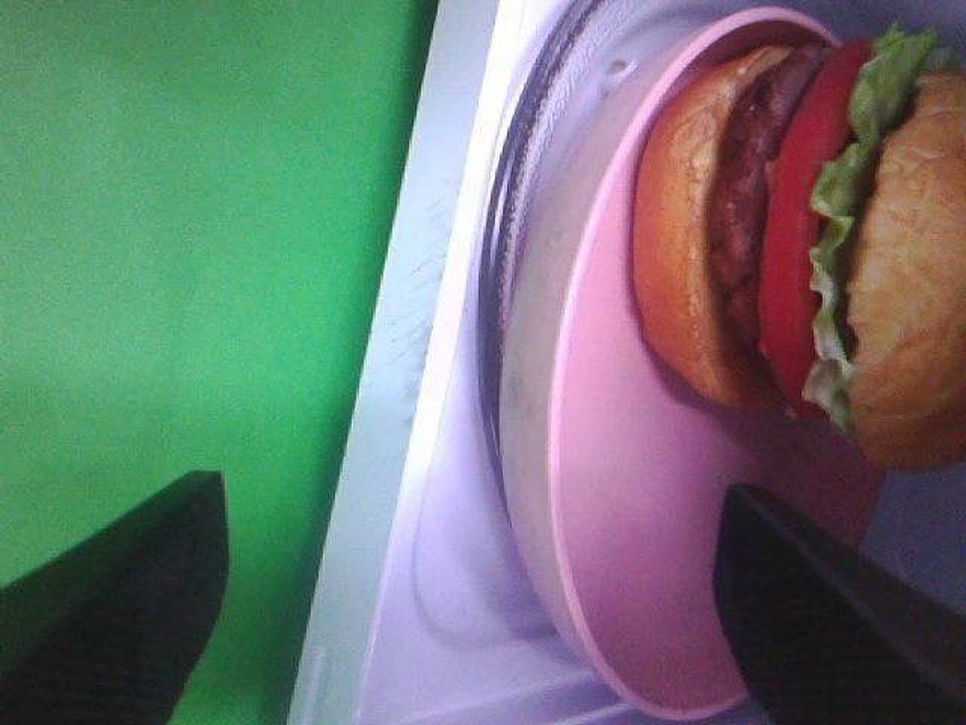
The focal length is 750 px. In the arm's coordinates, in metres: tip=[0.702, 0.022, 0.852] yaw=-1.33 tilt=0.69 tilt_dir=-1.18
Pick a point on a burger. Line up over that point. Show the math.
Burger: at (800, 195)
Spot straight below the gripper: (223, 371)
Gap right in the picture ≈ 0.091 m
Gap up in the picture ≈ 0.049 m
Picture right, in the arm's axes = (cos(yaw), sin(yaw)) = (cos(-1.33), sin(-1.33)) = (0.238, -0.971)
Picture up, in the arm's axes = (-sin(yaw), cos(yaw)) = (0.971, 0.238)
Move = gap right × picture right + gap up × picture up = 0.091 × (0.238, -0.971) + 0.049 × (0.971, 0.238) = (0.069, -0.077) m
New position = tip + move = (0.702, 0.022) + (0.069, -0.077) = (0.771, -0.055) m
Length of the move = √(0.069² + (-0.077)²) = 0.103 m
Lined up to begin with (within 0.02 m)? 0.103 ≥ 0.02, so no
